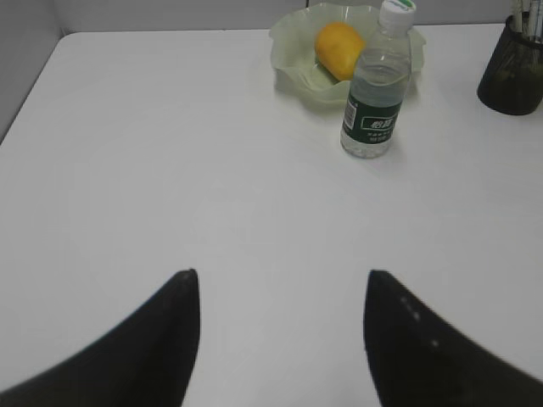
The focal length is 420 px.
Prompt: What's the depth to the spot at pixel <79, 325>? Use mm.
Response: 348

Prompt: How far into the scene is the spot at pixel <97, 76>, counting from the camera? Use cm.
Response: 59

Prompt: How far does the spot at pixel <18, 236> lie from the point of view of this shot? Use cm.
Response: 41

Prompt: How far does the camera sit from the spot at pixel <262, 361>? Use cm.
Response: 33

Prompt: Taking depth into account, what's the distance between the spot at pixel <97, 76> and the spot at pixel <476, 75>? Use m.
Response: 0.54

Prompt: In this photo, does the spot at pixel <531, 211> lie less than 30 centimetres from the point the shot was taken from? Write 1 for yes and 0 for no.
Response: 0

